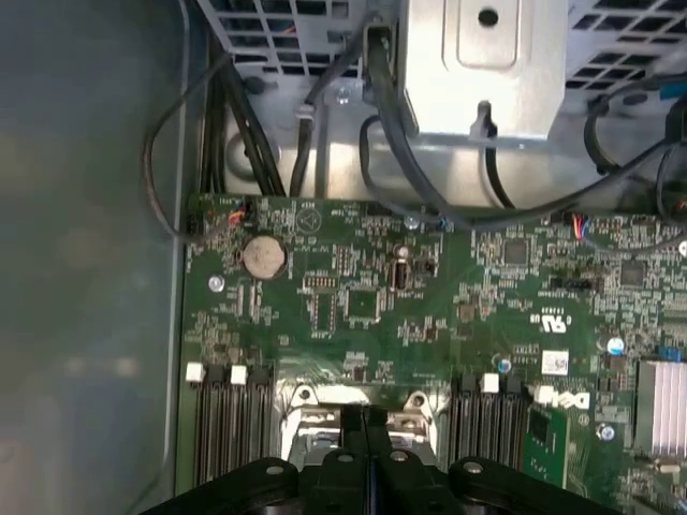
How far is the metal drive cage located at column 483, row 64 to the green motherboard located at column 376, row 302, in cm? Number only.
Answer: 11.7
Which sits further from the lens, the metal drive cage located at column 483, row 64 or the green motherboard located at column 376, row 302?
Answer: green motherboard
What's the distance from my viewpoint to the spot at column 490, row 262, in cm? Number only.
Answer: 20.9
closer one? the spot at column 388, row 35 / the spot at column 500, row 303
Answer: spot at column 388, row 35
I want to know how far the spot at column 678, row 269 is from the camera. [cm] Number only.
Answer: 20.7
